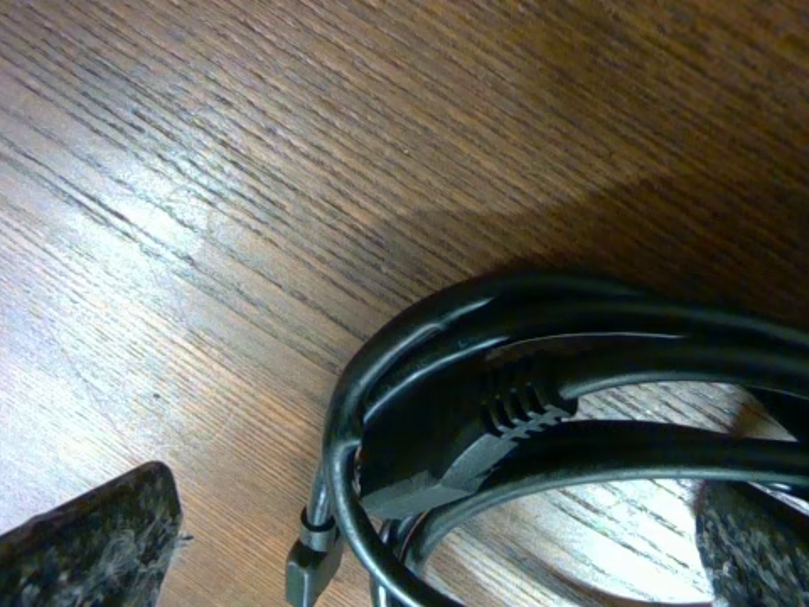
Prompt: What left/right and up/down correction puts the small plug seen at (312, 562) dead ahead of the jaws? Use m. No need to be exact.
Response: Shift 0.03 m left and 0.04 m down.

Prompt: How far into the scene is the small plug seen at (312, 562), counting from the camera? Use m. No need to be exact.
Response: It's roughly 0.13 m from the lens.

